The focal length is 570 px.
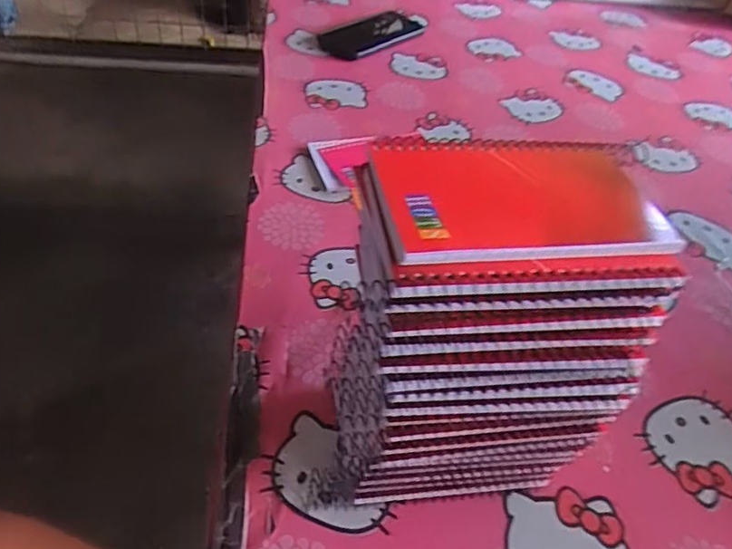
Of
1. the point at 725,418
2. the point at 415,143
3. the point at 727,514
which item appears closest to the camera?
the point at 415,143

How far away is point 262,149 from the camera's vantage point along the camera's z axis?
0.62 meters

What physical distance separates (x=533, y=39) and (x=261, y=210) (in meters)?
0.60

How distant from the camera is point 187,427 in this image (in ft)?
5.35

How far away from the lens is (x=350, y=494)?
0.35m

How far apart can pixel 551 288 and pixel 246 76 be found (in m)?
1.42

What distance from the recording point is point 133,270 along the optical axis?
64.16 inches

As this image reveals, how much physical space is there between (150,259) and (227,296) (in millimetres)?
289

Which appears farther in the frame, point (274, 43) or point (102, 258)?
point (102, 258)

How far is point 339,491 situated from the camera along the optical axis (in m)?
0.35

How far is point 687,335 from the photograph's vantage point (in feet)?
1.66

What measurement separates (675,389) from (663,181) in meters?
0.30

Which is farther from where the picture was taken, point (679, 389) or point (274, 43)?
point (274, 43)

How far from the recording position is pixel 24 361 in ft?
5.33

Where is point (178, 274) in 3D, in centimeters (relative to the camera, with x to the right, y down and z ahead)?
(-54.3, 0.1, 162.8)

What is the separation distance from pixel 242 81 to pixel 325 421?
4.309 ft

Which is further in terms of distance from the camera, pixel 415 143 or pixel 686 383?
pixel 686 383

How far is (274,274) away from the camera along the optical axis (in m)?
0.50

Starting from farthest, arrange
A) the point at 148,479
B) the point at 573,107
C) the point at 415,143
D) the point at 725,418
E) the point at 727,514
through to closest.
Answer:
1. the point at 148,479
2. the point at 573,107
3. the point at 725,418
4. the point at 727,514
5. the point at 415,143

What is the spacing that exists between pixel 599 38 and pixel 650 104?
210 millimetres

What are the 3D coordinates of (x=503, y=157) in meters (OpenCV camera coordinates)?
(0.070, -0.060, 0.299)

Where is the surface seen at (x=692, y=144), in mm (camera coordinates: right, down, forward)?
(406, -162, 739)

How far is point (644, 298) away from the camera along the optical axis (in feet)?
0.86
